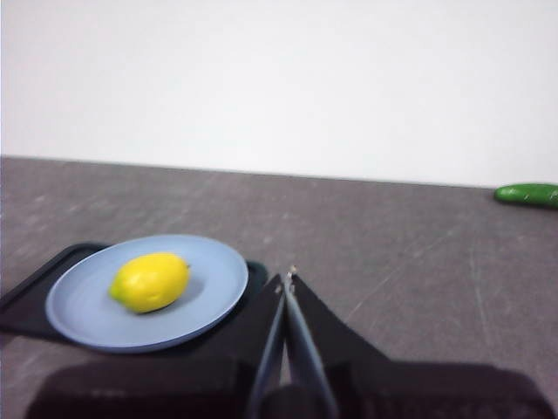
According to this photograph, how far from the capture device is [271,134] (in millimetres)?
780

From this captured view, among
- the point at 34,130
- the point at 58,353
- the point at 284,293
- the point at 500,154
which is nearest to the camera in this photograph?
the point at 284,293

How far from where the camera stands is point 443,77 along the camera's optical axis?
69.9 centimetres

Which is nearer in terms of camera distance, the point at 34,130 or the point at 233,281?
the point at 233,281

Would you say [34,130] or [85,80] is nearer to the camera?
[85,80]

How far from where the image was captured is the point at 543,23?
645mm

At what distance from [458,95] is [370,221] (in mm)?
292

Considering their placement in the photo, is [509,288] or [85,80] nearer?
[509,288]

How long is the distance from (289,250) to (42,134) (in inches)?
25.03

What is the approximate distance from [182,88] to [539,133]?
0.668m

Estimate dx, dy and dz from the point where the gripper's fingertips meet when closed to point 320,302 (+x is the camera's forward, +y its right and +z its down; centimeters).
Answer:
(-1.8, 0.8, -0.4)

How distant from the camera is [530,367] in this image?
363 mm

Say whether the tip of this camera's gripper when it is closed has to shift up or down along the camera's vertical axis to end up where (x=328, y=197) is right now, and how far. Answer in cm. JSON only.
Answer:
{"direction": "up", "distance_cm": 4.9}

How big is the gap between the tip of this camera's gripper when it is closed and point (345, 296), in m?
0.346

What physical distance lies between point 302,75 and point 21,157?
63.6 centimetres

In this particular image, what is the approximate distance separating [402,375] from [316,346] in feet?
0.102

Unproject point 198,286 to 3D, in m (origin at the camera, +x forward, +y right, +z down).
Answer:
(0.449, -0.100, 0.089)

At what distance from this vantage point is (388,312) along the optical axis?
1.415ft

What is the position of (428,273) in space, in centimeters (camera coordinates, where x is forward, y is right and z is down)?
(49.9, 18.0, 8.3)

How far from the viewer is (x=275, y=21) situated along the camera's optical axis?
69.3 cm

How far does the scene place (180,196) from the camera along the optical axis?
27.47 inches

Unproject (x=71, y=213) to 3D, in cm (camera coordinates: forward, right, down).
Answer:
(62.7, -33.9, 0.8)

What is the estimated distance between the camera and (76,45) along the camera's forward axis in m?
0.749

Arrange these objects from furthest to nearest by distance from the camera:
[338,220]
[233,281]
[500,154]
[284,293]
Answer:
[500,154]
[338,220]
[233,281]
[284,293]

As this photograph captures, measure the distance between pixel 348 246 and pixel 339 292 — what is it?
0.362ft

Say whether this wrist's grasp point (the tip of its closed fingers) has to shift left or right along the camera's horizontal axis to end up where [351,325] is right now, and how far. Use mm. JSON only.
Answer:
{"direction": "right", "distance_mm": 68}

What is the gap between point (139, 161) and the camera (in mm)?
837
